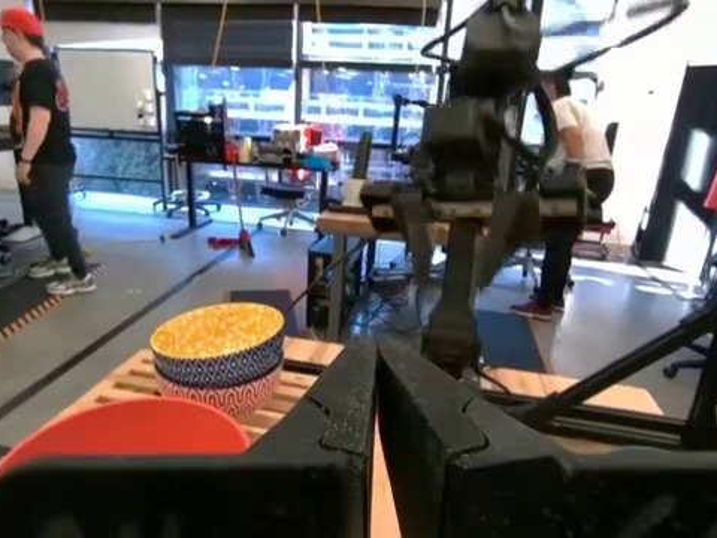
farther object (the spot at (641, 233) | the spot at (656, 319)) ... spot at (641, 233)
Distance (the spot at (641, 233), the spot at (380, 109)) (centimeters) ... 257
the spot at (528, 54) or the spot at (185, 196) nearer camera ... spot at (528, 54)
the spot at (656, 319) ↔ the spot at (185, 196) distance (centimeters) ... 414
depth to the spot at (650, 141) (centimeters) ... 410
